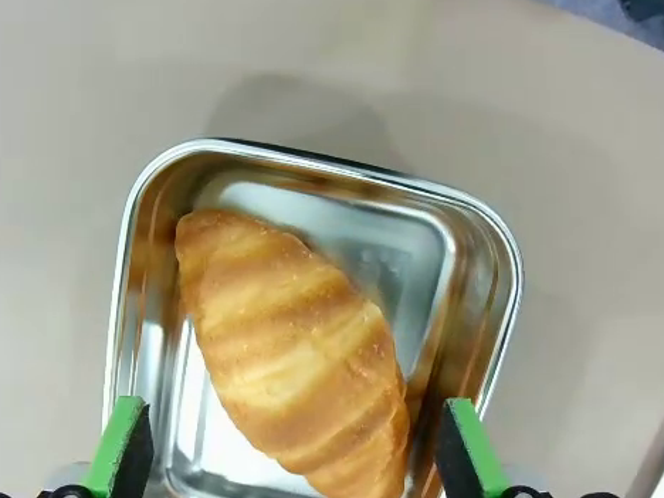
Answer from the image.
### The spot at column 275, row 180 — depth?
Looks like 19.7 centimetres.

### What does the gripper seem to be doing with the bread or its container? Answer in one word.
Grasping

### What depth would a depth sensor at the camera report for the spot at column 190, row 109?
Estimated at 19.8 centimetres.

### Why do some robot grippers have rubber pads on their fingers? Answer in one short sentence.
Rubber adds friction, so objects are less likely to slip.

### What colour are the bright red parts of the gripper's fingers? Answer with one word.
Green

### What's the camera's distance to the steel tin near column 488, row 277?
I'd say 17.2 centimetres.

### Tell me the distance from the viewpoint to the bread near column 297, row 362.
16.7 centimetres, roughly.

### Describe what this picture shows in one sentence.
A golden-brown croissant-shaped bread sits in a shiny square metal container on a beige surface, with two green-and-black gripper fingers at the bottom edge.

